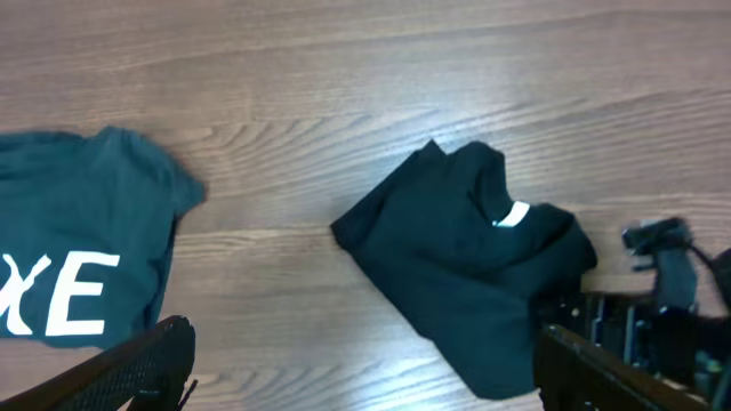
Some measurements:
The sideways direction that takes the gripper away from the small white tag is left.
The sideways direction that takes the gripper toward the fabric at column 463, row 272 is right.
